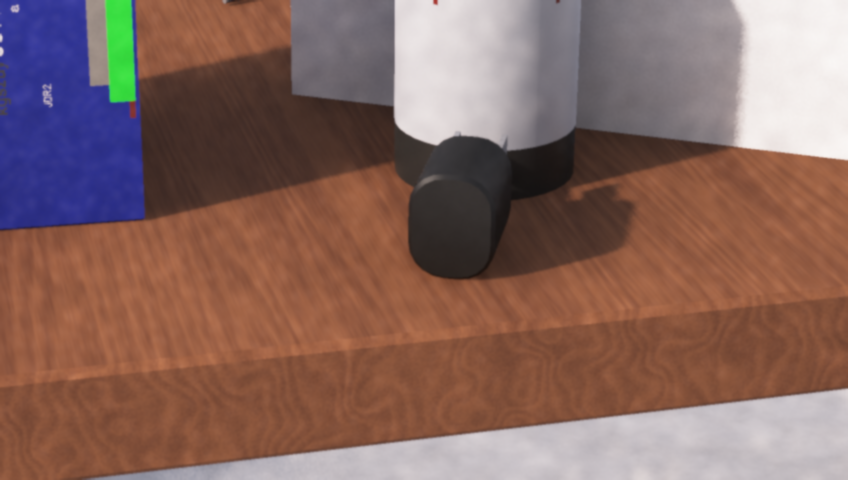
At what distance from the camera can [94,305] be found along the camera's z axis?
54.0 centimetres

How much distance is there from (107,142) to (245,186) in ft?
0.162

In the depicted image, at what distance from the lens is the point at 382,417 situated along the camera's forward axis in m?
0.534

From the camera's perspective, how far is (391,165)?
2.058ft

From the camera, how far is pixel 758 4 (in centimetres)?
62.6

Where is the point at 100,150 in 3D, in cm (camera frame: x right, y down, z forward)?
(-8.6, -2.4, 57.8)

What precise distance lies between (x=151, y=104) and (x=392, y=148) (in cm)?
8.2

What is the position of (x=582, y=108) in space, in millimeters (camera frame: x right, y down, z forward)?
(47, -39, 654)

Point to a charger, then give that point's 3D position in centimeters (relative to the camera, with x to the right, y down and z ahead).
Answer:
[460, 206], at (0.9, -0.8, 54.7)

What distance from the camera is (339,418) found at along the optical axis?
0.531 meters

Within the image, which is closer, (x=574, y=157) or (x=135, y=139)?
(x=135, y=139)

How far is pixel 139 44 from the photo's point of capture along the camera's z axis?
0.723 meters

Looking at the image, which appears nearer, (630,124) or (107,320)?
(107,320)

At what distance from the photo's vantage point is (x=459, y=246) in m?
0.551

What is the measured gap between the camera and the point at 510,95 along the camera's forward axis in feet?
1.941

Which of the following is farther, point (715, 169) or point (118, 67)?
point (715, 169)

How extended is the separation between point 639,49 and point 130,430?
0.208 m
